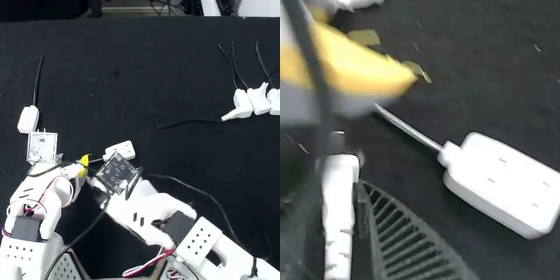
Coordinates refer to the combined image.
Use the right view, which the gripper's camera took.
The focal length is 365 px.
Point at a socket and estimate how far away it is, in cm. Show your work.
Location: (507, 182)
Edges: (451, 190), (480, 134)
Size in pixels = √((480 − 451)² + (190 − 134)²) = 63 px
Physical size ≈ 3.1 cm
Distance = focal length × physical size ÷ size in pixels = 365 × 3.1 ÷ 63 = 18.0 cm
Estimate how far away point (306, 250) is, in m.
0.096
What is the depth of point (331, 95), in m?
0.101
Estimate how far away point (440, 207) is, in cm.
18.0
